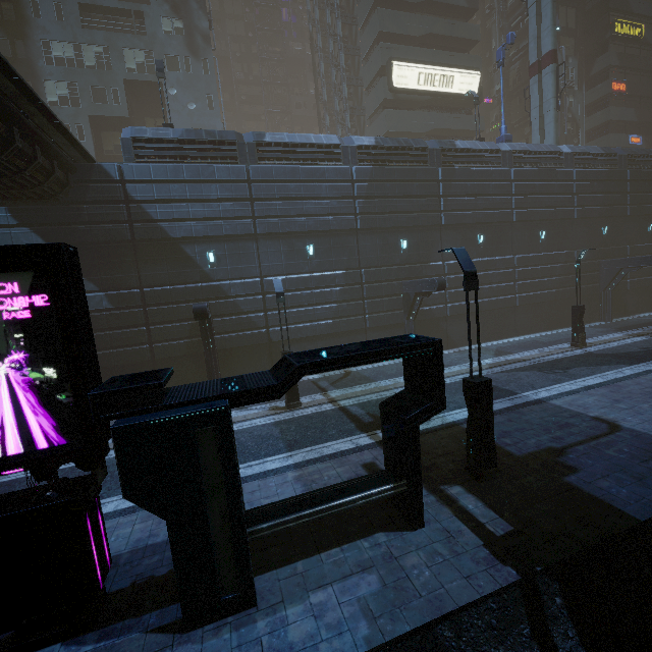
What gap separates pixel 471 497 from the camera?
7.36 m

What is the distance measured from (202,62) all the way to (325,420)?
110 ft

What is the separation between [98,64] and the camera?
87.7ft

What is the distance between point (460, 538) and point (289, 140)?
19599 mm

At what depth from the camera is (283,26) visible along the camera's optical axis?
54000mm

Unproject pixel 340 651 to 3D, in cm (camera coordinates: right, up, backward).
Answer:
(21, -452, -453)

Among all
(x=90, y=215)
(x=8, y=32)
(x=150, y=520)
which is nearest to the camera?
(x=150, y=520)

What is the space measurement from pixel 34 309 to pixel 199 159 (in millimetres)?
15025

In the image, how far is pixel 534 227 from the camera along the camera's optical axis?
23.9 m

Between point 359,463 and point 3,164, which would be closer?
point 359,463

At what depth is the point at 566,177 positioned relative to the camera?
2423cm

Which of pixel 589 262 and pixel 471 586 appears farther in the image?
pixel 589 262

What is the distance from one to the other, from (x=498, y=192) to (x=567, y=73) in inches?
1188

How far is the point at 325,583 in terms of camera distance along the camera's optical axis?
560 centimetres

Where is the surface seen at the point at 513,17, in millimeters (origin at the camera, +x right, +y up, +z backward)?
(23981, 39319, -41594)

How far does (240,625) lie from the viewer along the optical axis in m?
5.04

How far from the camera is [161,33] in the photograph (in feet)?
91.2

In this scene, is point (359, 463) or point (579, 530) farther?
point (359, 463)

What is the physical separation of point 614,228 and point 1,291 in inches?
1433

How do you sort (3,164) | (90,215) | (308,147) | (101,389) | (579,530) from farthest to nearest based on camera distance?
(308,147)
(90,215)
(3,164)
(579,530)
(101,389)

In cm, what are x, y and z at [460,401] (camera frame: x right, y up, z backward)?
(536, -301, -1295)

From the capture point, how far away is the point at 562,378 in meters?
14.4

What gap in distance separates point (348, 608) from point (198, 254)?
52.9 ft
